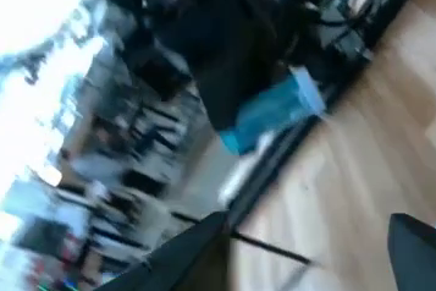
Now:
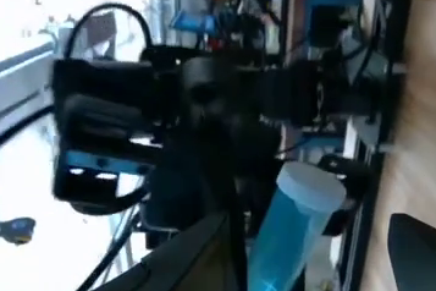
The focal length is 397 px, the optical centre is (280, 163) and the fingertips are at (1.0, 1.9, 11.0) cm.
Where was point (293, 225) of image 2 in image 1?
[285, 107]
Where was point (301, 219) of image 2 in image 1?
[295, 105]
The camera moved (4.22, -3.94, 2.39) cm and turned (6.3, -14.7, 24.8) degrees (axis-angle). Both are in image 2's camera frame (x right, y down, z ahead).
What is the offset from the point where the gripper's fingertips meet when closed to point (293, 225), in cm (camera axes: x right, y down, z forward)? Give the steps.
Match in image 1: (285, 107)
Lens distortion: small
Corrected for the turn = (285, 107) rotated by (-6.3, 14.7, -24.8) degrees = (370, 130)
Shift in y = 130 - 225 = -95 px
Pixels from centre = 130 - 163 = -33 px
Depth = (focal length * move down - pixels from centre * move ahead) / shift = (397 * (-3.94) - (-33) * 2.39) / (-95) = (-1564.18 - (-78.87)) / (-95) = -1485.31 / (-95) = 15.6 cm
Right of the camera = (x - centre x) * depth / focal length = (293 - 280) * 15.6 / 397 = 0.5 cm
Down from the camera = (y - centre y) * depth / focal length = (225 - 163) * 15.6 / 397 = 2.4 cm
From the fingertips = (right, down, depth) - fingertips = (0.5, 2.4, 15.6) - (1.0, 1.9, 11.0) = (-0.5, 0.5, 4.6) cm
Is that point where the fingertips would close? no
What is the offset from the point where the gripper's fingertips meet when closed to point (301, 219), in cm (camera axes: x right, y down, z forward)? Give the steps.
Match in image 1: (295, 105)
Lens distortion: small
Corrected for the turn = (295, 105) rotated by (-6.3, 14.7, -24.8) degrees = (379, 124)
Shift in y = 124 - 219 = -95 px
Pixels from centre = 124 - 163 = -39 px
Depth = (focal length * move down - pixels from centre * move ahead) / shift = (397 * (-3.94) - (-39) * 2.39) / (-95) = (-1564.18 - (-93.21)) / (-95) = -1470.97 / (-95) = 15.5 cm
Right of the camera = (x - centre x) * depth / focal length = (301 - 280) * 15.5 / 397 = 0.8 cm
Down from the camera = (y - centre y) * depth / focal length = (219 - 163) * 15.5 / 397 = 2.2 cm
From the fingertips = (right, down, depth) - fingertips = (0.8, 2.2, 15.5) - (1.0, 1.9, 11.0) = (-0.2, 0.3, 4.5) cm
Is that point where the fingertips would close? no
